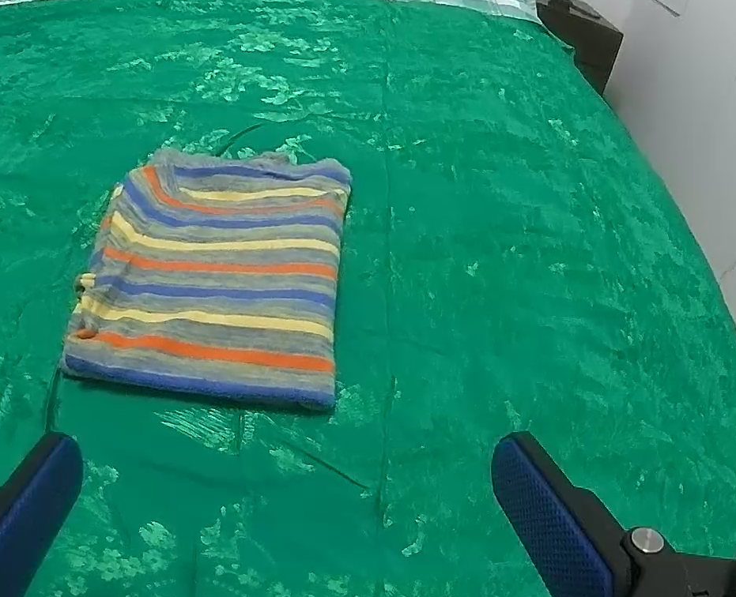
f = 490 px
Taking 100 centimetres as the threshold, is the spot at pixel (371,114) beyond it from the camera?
Nope

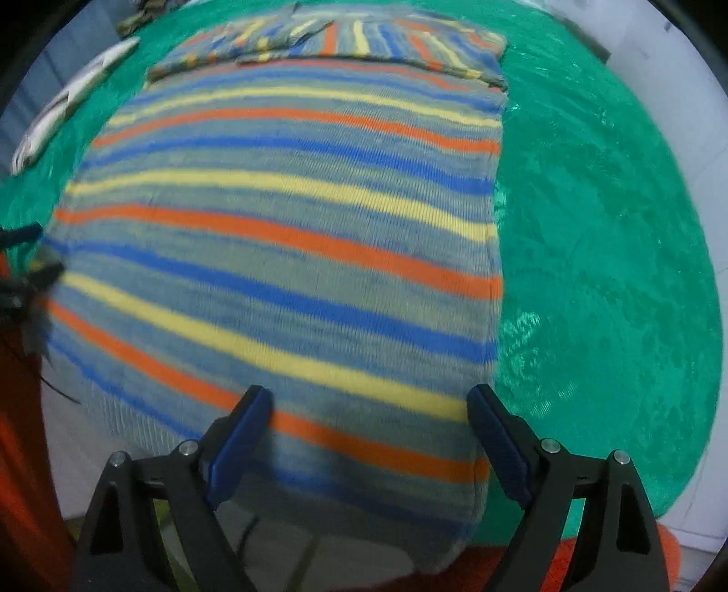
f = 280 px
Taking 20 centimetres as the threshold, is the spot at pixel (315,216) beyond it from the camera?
Nope

